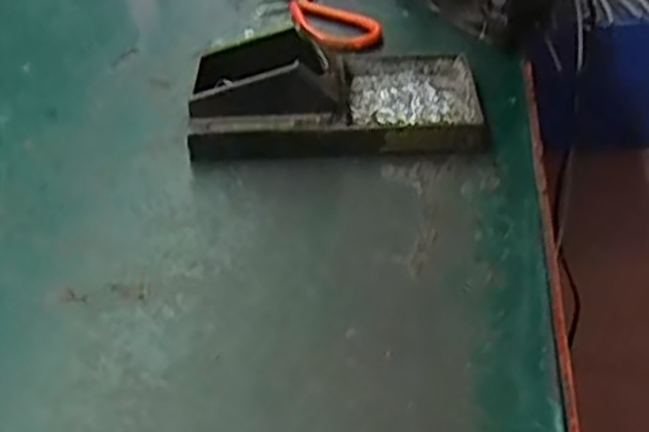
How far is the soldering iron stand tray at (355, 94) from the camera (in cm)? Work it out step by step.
Edge pixels: (190, 98), (476, 86)
Real span ≈ 15.9 cm
Span in pixels = √((476 − 190)² + (98 − 86)²) = 286 px
Focal length ≈ 780 px
Distance from the camera = focal length × real span / span in pixels = 780 × 15.9 / 286 = 43.4 cm
